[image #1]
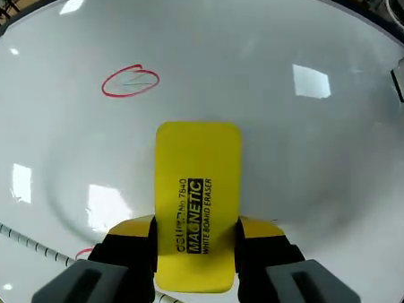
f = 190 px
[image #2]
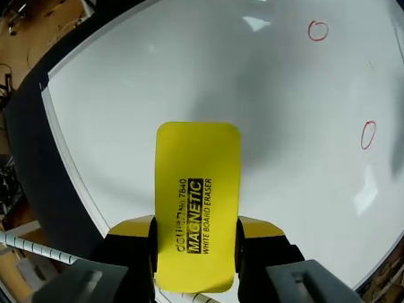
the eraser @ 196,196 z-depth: 9.2 cm.
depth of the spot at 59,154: 20.0 cm.
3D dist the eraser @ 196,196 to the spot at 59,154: 21.6 cm.
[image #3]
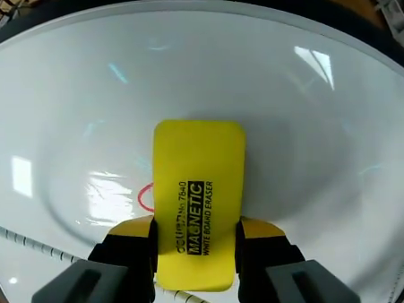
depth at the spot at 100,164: 12.4 cm.
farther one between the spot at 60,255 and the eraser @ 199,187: The spot at 60,255.
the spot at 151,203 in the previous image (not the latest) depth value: 19.4 cm.
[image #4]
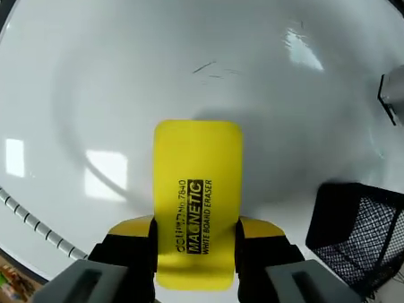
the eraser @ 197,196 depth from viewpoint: 9.3 cm.
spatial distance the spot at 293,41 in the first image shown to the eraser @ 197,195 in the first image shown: 15.7 cm.
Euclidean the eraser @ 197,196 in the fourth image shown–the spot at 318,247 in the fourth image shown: 15.7 cm.
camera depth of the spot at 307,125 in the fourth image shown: 15.6 cm.
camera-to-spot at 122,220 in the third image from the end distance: 19.5 cm.
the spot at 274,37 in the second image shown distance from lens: 18.6 cm.
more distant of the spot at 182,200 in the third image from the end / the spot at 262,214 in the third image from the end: The spot at 262,214 in the third image from the end.
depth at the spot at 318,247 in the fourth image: 15.0 cm.
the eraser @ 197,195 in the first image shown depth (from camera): 9.4 cm.
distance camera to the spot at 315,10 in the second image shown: 18.3 cm.
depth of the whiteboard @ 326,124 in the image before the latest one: 12.3 cm.
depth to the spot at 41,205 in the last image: 14.7 cm.
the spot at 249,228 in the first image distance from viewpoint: 8.8 cm.
